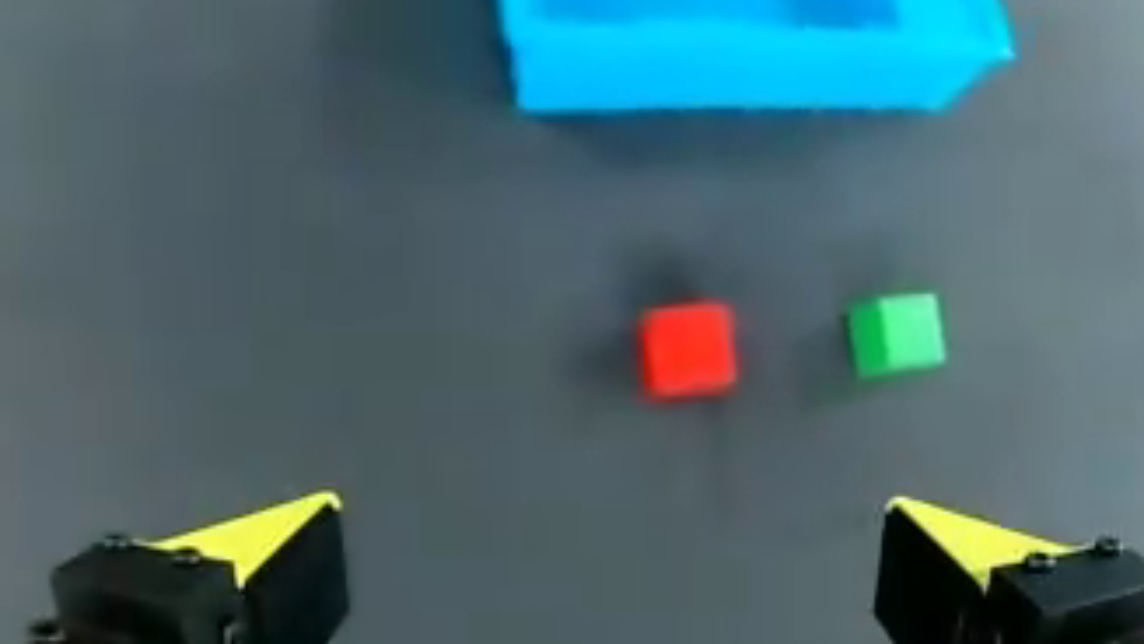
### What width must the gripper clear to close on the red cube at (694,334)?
Roughly 3.5 centimetres.

